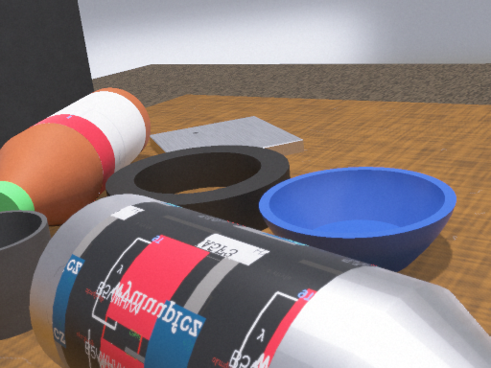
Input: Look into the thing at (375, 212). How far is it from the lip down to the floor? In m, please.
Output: Around 0.02 m
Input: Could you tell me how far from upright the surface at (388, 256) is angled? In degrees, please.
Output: Around 32 deg
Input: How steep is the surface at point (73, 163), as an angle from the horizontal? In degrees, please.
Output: Around 67 deg
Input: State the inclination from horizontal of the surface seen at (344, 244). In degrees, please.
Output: Around 70 deg
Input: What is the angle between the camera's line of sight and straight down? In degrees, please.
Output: Around 71 deg
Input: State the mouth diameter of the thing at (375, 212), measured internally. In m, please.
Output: Around 0.08 m
